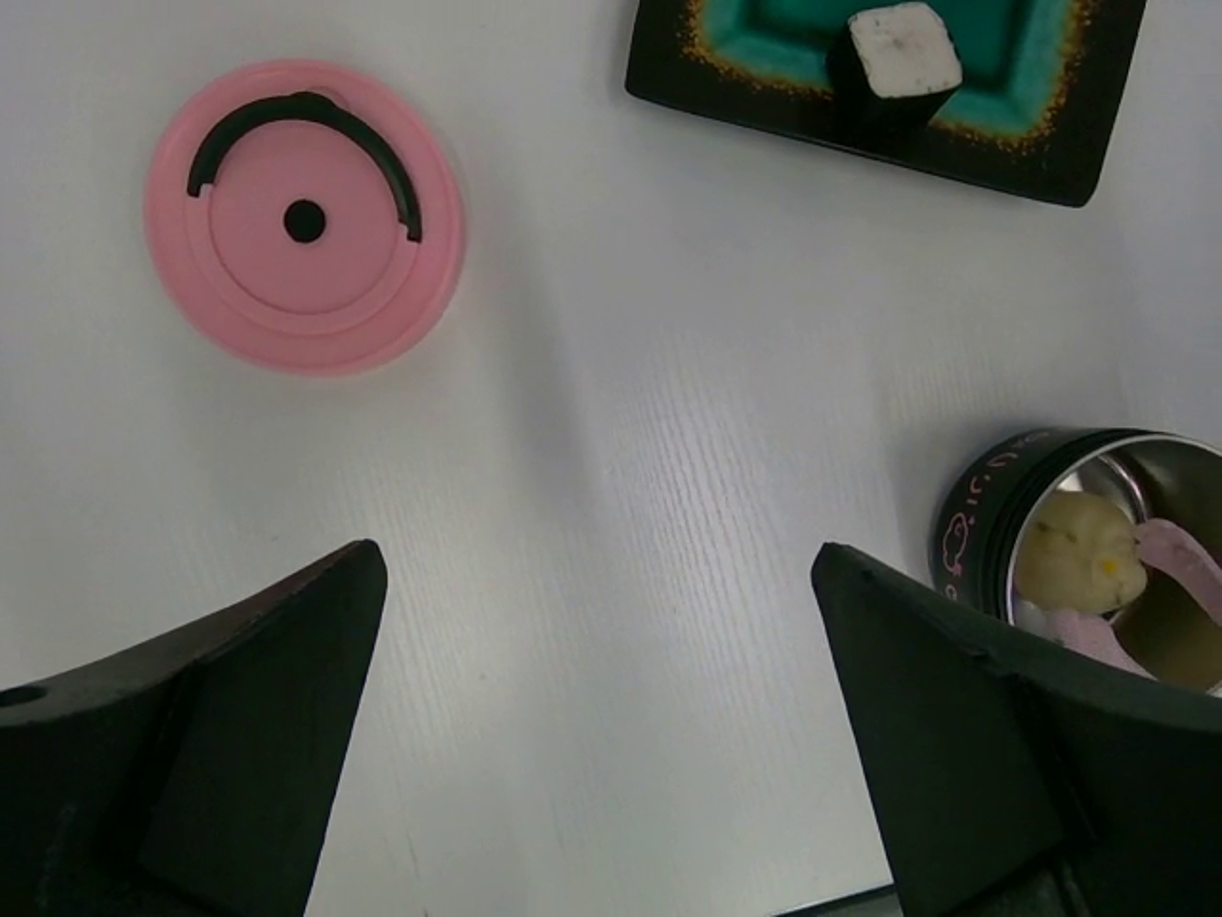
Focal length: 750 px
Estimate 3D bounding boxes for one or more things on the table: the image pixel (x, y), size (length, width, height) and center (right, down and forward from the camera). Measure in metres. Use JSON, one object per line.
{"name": "pink round lid", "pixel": [302, 216], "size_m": [0.118, 0.117, 0.025], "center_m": [-0.121, -0.095, 0.298]}

